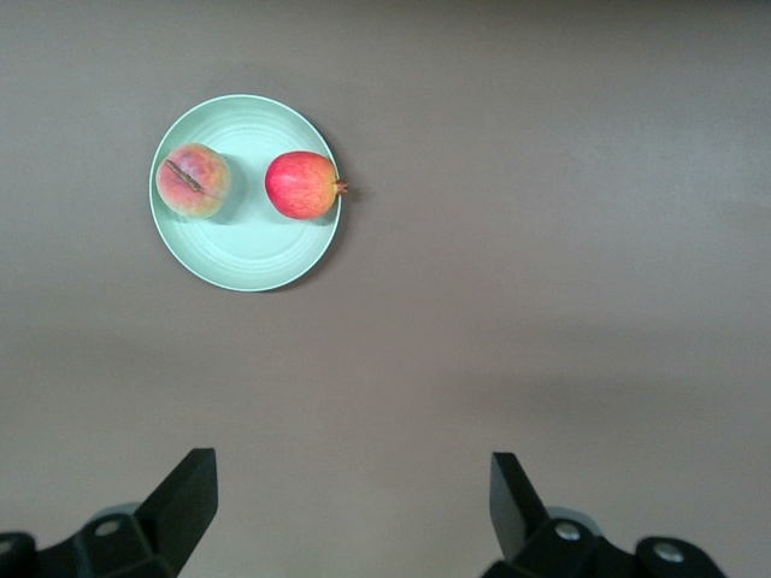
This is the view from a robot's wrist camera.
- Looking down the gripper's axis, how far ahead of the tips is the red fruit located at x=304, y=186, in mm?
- About 346 mm
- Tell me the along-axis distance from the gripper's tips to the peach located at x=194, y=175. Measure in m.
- About 0.364 m
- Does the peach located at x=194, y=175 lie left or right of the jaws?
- Left
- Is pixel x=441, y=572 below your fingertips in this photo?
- Yes
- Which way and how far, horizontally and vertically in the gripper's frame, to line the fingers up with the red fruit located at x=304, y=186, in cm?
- Left: 7.5 cm, then up: 13.1 cm
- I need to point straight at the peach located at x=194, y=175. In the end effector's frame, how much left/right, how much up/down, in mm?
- Left: 197 mm, then up: 145 mm
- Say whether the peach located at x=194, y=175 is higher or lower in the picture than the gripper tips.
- Higher
